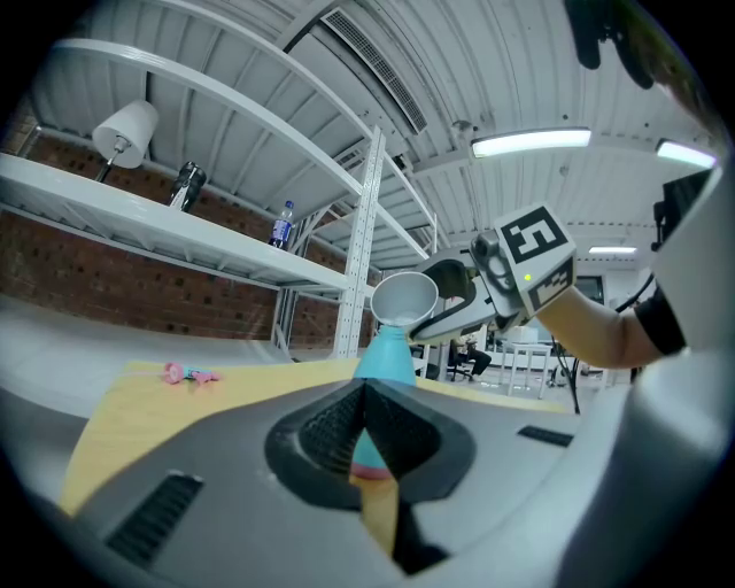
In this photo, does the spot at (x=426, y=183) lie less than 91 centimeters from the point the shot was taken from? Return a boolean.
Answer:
False
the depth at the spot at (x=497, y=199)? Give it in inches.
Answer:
83.2
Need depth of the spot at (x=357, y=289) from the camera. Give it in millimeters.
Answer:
692
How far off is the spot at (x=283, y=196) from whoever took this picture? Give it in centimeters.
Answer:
80.0
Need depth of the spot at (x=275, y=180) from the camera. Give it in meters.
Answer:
0.681
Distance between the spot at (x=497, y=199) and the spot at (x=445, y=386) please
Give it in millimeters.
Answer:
3045
